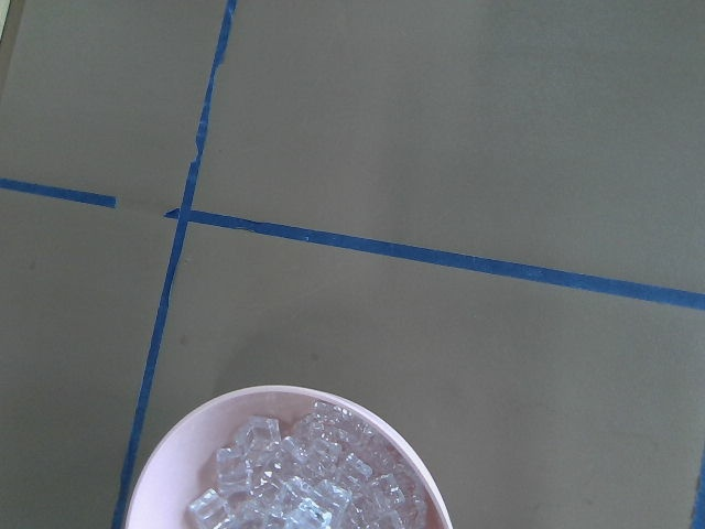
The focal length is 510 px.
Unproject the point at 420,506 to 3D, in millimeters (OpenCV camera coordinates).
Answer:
(40, 148, 310)

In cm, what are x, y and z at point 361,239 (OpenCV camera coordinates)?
(0.6, -1.8, 38.5)

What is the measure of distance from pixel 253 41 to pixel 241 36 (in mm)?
13

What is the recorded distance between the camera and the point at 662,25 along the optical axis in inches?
13.51

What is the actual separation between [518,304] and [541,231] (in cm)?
5.3

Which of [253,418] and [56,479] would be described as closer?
[253,418]

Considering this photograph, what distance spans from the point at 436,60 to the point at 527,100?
0.074 metres

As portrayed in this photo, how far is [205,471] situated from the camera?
352 mm

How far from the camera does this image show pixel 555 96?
35.7 cm

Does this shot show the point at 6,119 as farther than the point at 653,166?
Yes

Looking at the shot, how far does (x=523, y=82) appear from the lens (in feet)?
1.195

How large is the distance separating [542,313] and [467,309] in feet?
0.163

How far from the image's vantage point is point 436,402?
0.359 meters

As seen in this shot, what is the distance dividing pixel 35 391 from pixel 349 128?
1.186ft

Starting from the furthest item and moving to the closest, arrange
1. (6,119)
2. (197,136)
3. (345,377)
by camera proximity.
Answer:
(6,119) > (197,136) > (345,377)

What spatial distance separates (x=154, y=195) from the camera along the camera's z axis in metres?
0.440

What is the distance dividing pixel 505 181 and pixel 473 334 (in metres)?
0.111

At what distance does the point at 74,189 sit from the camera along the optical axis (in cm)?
46.5

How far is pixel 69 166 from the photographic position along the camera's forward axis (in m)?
0.469

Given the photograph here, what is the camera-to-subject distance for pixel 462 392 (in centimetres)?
35.5

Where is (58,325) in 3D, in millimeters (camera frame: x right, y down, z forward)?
(-264, 56, 455)

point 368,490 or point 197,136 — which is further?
point 197,136

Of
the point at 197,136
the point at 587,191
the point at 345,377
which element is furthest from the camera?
the point at 197,136
